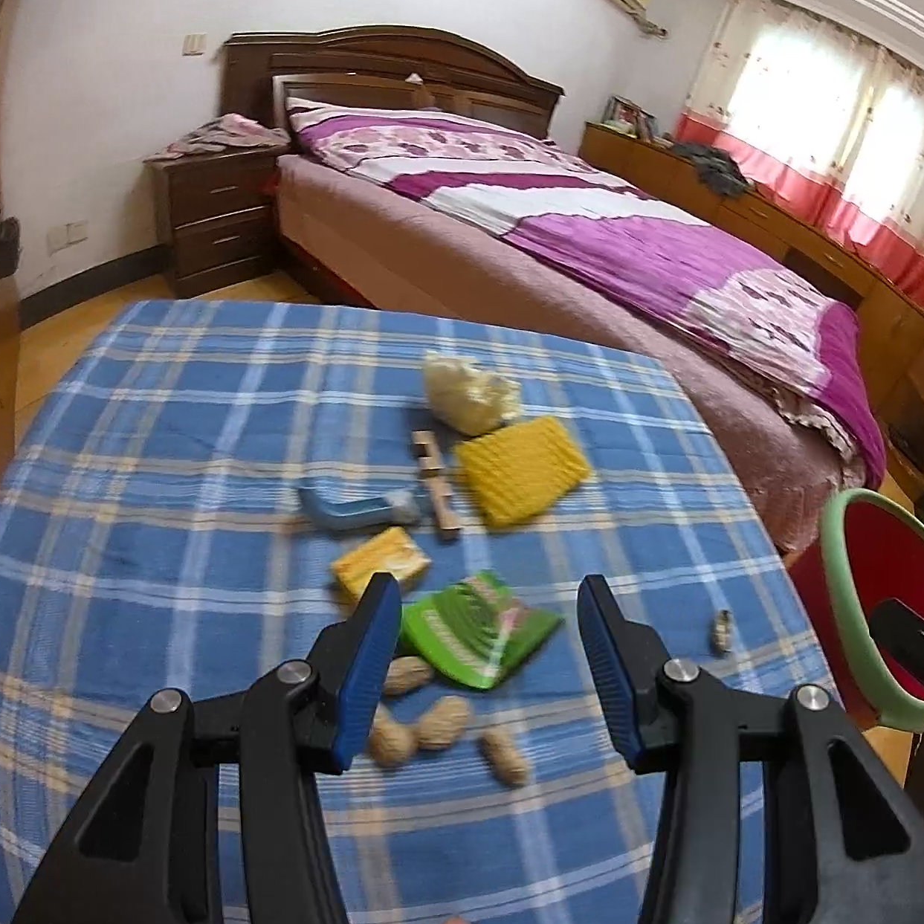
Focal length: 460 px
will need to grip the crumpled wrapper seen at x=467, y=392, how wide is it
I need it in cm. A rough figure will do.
Somewhere near 4 cm.
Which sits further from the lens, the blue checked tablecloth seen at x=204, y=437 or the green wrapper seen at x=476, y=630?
The blue checked tablecloth lies farther out.
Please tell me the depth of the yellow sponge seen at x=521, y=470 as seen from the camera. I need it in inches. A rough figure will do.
That's 11 in.
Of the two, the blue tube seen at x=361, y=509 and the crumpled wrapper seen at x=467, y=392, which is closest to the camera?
The blue tube is nearer the lens.
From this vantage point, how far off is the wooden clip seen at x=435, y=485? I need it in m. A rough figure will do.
It's 0.26 m away.
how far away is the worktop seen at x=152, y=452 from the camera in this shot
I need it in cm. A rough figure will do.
It's about 23 cm away.
